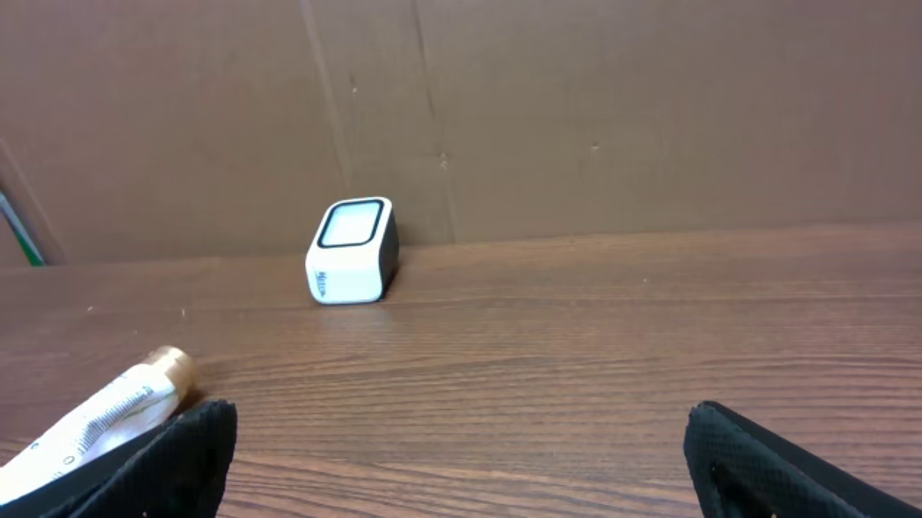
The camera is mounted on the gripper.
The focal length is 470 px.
Comparing the tube and the scanner, the more distant object is the scanner.
The scanner has a width of 10.6 centimetres.
